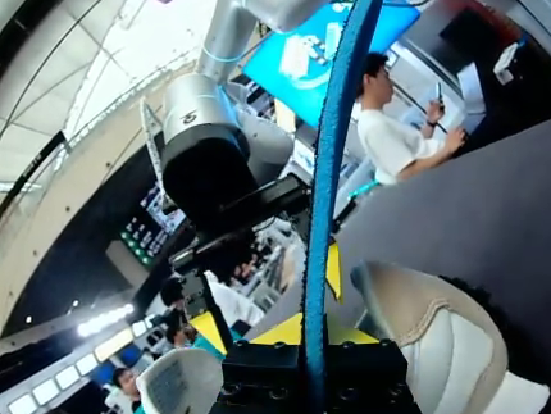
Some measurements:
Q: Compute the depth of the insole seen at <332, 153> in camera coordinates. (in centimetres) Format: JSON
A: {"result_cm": 7.6}
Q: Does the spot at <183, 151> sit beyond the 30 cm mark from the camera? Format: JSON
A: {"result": false}
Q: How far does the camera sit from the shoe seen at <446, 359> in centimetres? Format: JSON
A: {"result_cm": 7.2}
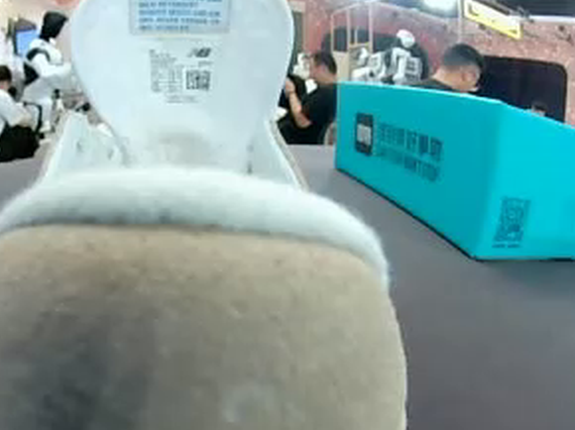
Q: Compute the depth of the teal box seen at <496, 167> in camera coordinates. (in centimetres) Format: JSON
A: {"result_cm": 33.4}
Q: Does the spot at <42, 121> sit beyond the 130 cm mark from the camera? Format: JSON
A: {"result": true}
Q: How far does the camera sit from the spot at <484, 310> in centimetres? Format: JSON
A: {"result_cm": 27.1}
